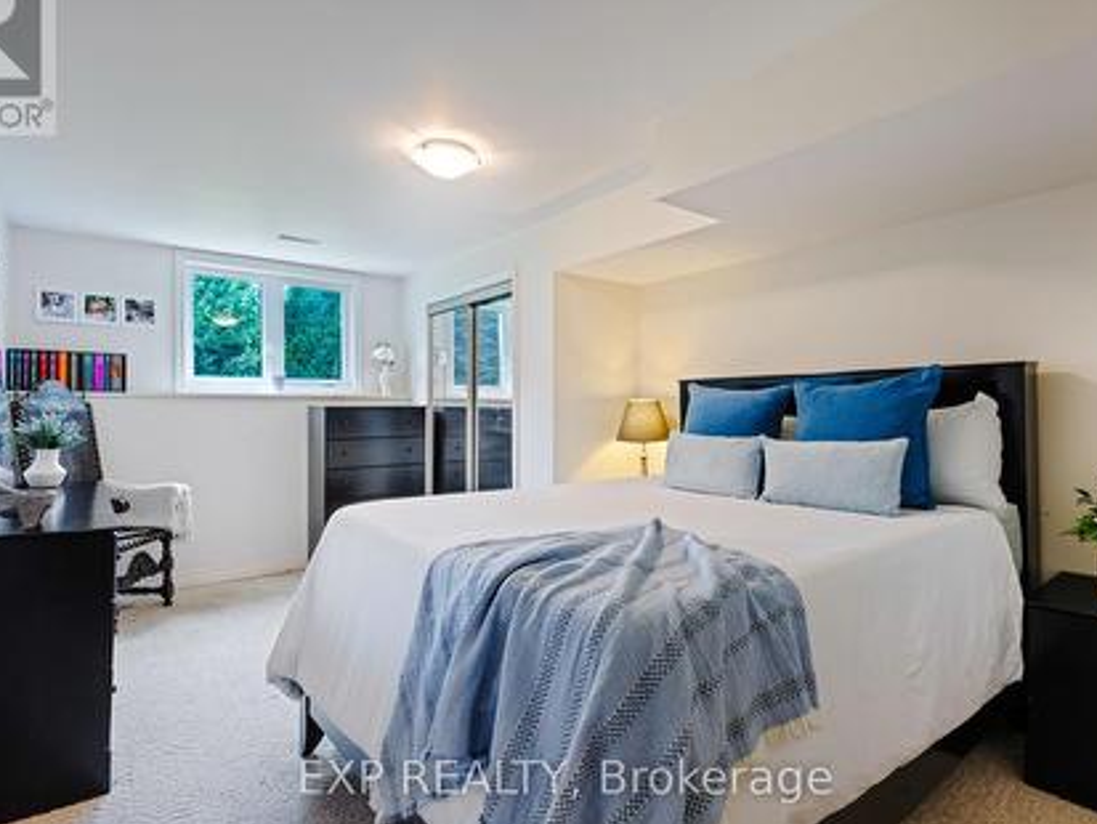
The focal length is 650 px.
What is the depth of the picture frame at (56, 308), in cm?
395.4
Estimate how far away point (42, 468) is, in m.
2.154
